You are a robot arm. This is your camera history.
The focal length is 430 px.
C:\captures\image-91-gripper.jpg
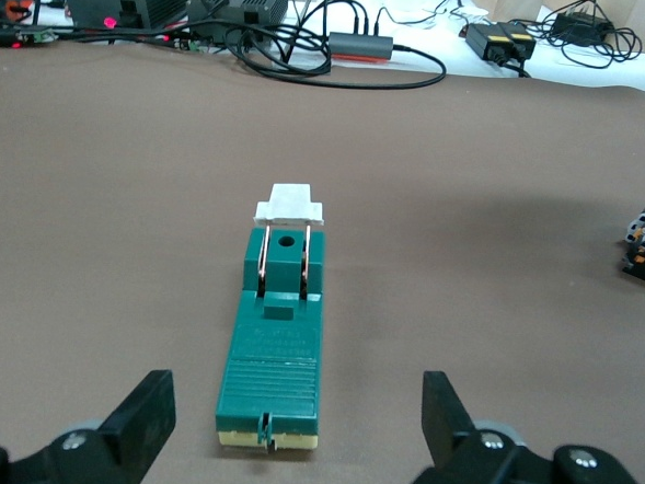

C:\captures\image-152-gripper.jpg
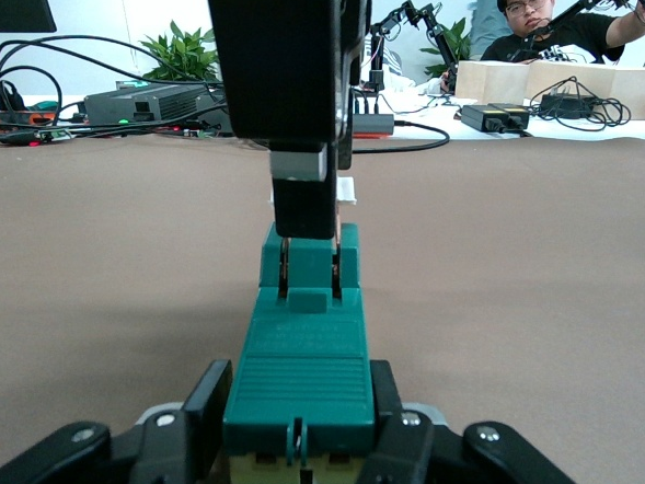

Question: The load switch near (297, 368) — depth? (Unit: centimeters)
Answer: 13.6

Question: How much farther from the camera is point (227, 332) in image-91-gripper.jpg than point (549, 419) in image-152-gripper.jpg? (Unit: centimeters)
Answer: 8.9

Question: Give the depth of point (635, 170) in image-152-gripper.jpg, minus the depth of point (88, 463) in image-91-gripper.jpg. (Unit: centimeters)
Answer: 34.9

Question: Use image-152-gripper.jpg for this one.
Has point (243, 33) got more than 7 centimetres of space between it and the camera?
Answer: Yes.

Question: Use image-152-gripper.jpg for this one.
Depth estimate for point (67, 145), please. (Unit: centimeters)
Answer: 58.5

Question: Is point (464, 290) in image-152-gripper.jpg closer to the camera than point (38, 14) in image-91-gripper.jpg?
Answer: Yes.

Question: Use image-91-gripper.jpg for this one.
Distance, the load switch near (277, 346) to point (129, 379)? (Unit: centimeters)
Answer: 8.2

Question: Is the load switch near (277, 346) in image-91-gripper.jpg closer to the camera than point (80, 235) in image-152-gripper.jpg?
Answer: Yes.

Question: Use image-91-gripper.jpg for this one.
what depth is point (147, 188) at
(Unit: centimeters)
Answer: 34.2

